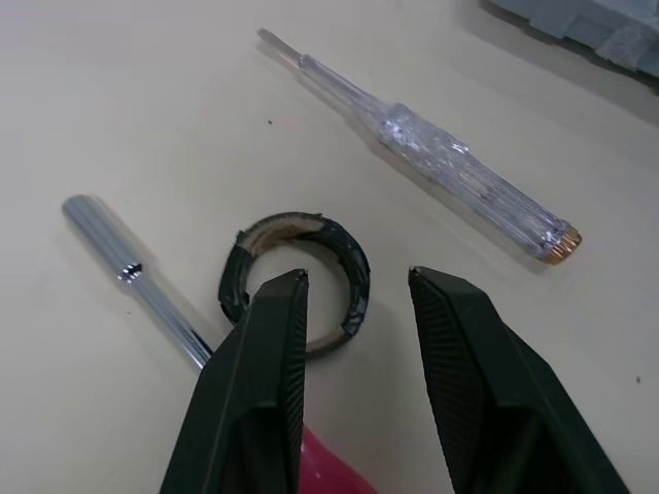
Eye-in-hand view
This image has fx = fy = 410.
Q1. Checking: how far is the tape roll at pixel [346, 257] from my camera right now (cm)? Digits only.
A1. 12.3

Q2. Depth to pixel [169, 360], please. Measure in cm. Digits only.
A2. 12.2

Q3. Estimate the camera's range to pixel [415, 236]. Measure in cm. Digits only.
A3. 13.9

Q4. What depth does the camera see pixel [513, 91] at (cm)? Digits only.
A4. 15.4

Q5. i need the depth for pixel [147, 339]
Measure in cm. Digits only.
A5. 12.4

